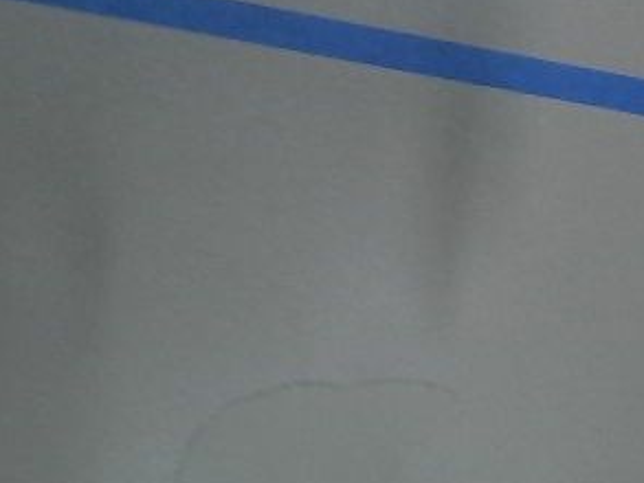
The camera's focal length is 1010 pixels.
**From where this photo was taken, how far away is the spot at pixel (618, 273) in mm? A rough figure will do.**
290 millimeters

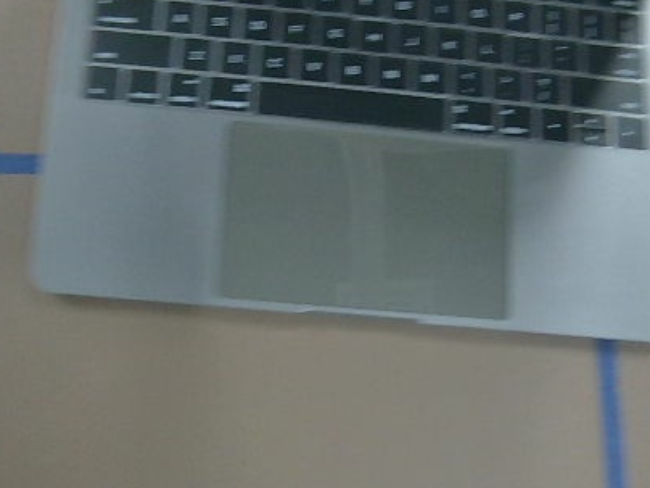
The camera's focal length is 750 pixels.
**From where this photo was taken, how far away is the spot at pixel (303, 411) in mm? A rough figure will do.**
344 millimeters

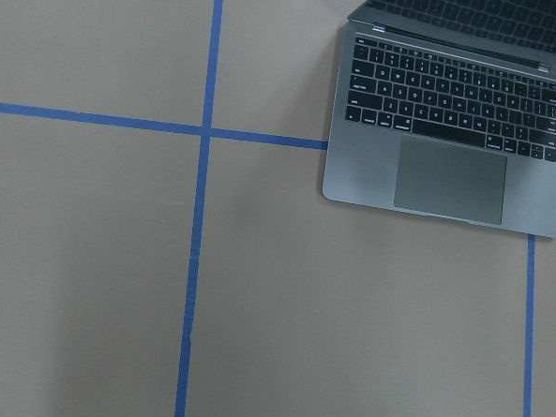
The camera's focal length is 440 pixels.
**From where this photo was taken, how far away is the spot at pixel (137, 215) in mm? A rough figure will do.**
455 millimeters

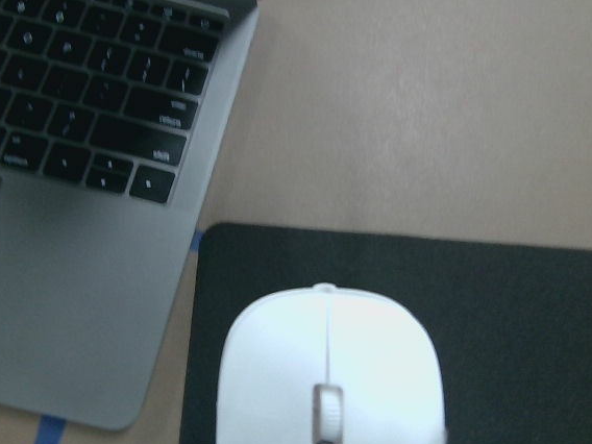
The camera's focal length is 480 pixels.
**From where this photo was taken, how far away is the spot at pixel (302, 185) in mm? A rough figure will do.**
231 millimeters

